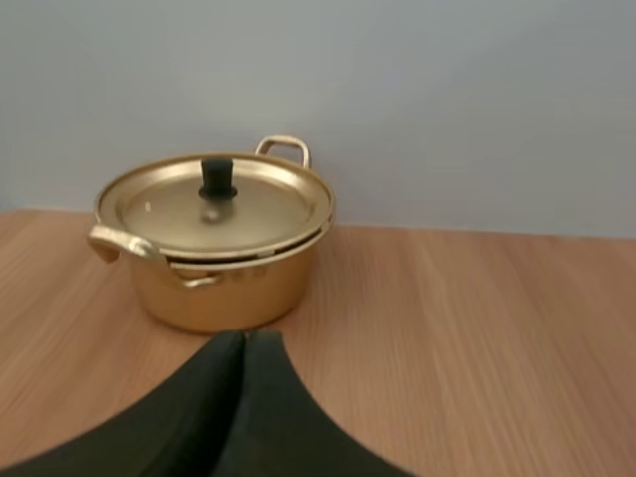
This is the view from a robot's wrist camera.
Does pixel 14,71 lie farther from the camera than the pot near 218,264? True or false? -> true
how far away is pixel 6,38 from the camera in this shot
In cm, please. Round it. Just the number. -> 43
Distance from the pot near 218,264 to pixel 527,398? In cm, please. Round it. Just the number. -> 20
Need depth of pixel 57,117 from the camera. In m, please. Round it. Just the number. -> 0.47
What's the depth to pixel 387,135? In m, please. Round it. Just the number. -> 0.46
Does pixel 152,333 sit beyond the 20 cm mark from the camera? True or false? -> true
